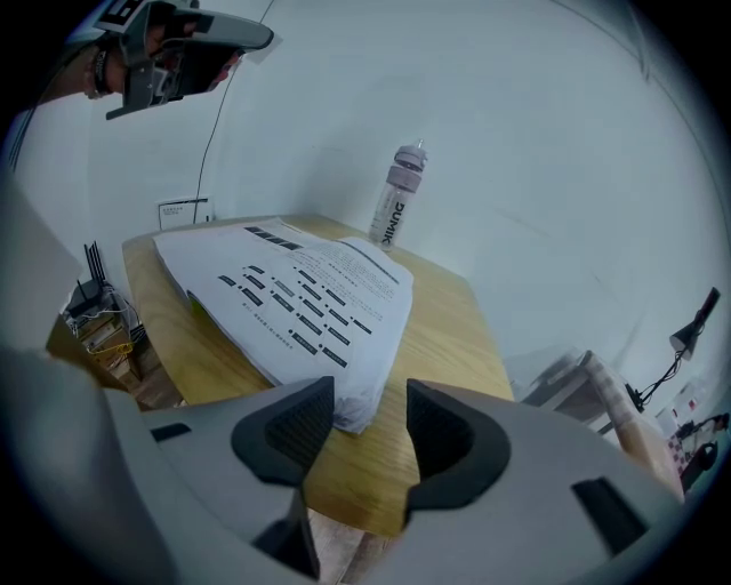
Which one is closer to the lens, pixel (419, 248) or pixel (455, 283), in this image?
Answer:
Pixel (455, 283)
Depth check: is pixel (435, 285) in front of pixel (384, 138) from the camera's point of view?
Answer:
Yes
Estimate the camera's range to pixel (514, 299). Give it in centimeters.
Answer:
50.9 cm
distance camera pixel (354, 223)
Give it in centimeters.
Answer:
61.4 cm
